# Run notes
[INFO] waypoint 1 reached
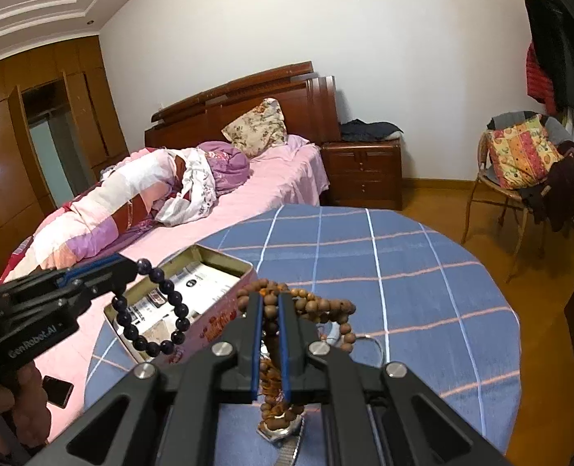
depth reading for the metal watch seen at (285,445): 6.5 inches
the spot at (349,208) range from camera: 19.6 inches
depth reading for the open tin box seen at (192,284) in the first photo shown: 15.3 inches
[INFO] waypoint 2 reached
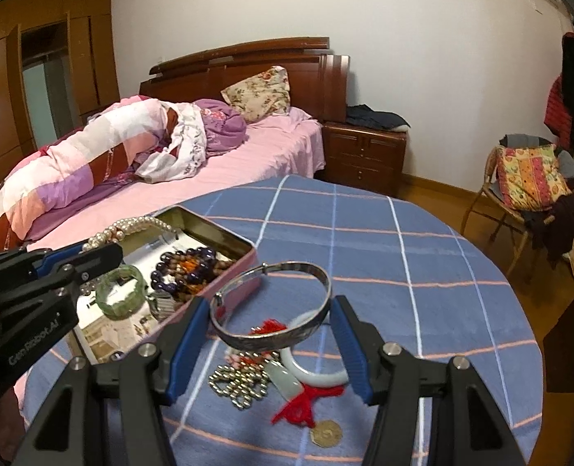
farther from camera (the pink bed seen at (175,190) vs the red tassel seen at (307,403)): The pink bed
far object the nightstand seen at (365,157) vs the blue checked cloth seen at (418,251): The nightstand
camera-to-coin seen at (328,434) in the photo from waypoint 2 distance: 5.4 inches
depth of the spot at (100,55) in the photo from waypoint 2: 69.7 inches
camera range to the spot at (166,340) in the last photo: 3.1 inches
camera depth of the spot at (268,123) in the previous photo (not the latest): 64.1 inches
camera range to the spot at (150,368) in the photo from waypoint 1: 2.4 inches
